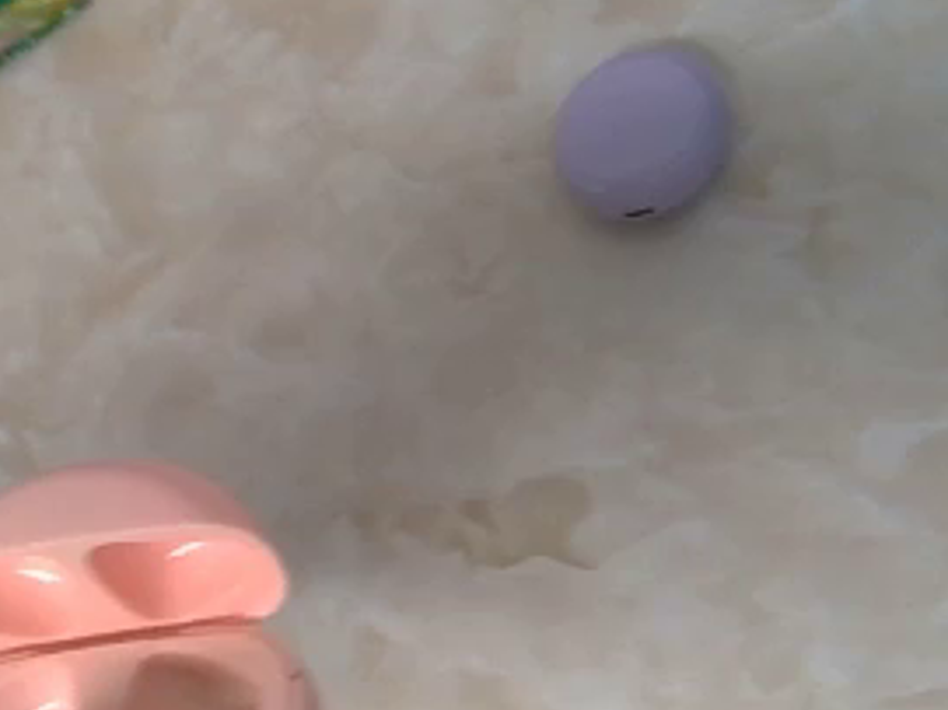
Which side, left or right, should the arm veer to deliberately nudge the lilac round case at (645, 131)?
Right
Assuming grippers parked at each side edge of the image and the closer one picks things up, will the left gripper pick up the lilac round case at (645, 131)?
No
